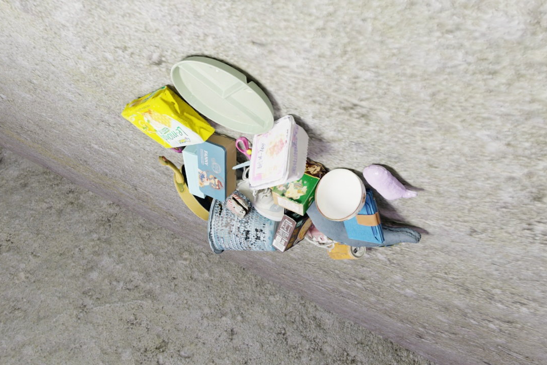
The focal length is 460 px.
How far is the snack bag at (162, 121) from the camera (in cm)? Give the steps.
Endpoints: (142, 96), (198, 144)
Actual span ≈ 17.8 cm
Span in pixels = √((198 - 142)² + (144 - 96)²) = 74 px
Depth = focal length × actual span / span in pixels = 460 × 17.8 / 74 = 110.6 cm
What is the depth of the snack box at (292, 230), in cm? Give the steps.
Endpoints: (299, 214), (280, 251)
Actual span ≈ 11.1 cm
Span in pixels = √((299 - 280)² + (251 - 214)²) = 42 px
Depth = focal length × actual span / span in pixels = 460 × 11.1 / 42 = 121.6 cm
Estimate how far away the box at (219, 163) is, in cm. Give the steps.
Endpoints: (216, 133), (220, 200)
Actual span ≈ 17.0 cm
Span in pixels = √((220 - 216)² + (200 - 133)²) = 67 px
Depth = focal length × actual span / span in pixels = 460 × 17.0 / 67 = 116.7 cm
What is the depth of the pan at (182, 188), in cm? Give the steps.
Endpoints: (158, 156), (208, 214)
Actual span ≈ 22.7 cm
Span in pixels = √((208 - 158)² + (214 - 156)²) = 77 px
Depth = focal length × actual span / span in pixels = 460 × 22.7 / 77 = 135.6 cm
